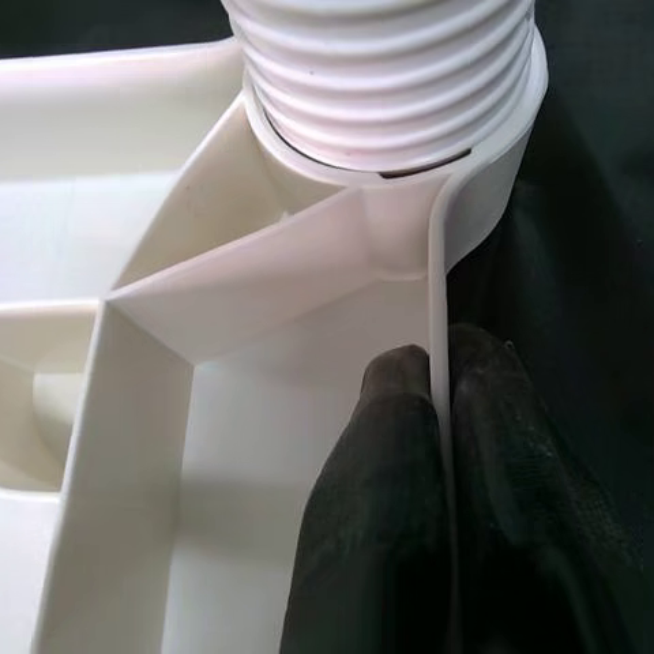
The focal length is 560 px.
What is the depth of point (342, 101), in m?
0.094
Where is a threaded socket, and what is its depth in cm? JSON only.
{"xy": [390, 83], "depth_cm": 8.9}
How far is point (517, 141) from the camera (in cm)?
10.8
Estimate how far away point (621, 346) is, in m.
0.147
